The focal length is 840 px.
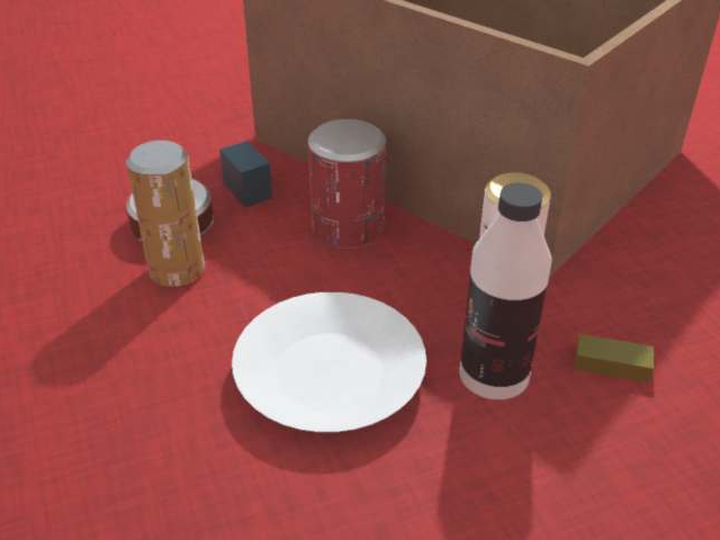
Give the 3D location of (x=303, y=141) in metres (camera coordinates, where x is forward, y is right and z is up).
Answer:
(0.947, -0.064, 0.145)

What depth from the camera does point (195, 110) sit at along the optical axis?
105.7 centimetres

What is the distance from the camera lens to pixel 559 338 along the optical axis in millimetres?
744

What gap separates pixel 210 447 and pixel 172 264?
0.196 m

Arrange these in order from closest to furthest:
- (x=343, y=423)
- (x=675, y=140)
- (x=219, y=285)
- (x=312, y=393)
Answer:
(x=343, y=423)
(x=312, y=393)
(x=219, y=285)
(x=675, y=140)

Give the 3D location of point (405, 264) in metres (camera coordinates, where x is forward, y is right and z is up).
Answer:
(0.821, 0.044, 0.005)

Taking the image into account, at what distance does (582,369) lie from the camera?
712mm

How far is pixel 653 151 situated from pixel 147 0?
2.745ft

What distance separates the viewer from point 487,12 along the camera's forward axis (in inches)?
41.31

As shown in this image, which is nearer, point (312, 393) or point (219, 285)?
point (312, 393)

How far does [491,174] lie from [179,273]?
0.306m

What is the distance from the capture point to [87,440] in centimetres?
65.4

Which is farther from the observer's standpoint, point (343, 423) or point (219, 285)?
point (219, 285)

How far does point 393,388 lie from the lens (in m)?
0.682

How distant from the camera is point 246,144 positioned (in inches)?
35.63

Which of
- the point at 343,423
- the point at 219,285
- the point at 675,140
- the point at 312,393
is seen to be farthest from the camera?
the point at 675,140

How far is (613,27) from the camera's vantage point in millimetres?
950

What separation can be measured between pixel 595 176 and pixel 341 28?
0.928 feet

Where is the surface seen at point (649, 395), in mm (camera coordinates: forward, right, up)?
(692, 238, -103)

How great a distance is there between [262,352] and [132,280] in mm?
173

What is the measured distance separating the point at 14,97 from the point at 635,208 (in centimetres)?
78.1

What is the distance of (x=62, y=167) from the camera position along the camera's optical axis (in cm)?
95.6
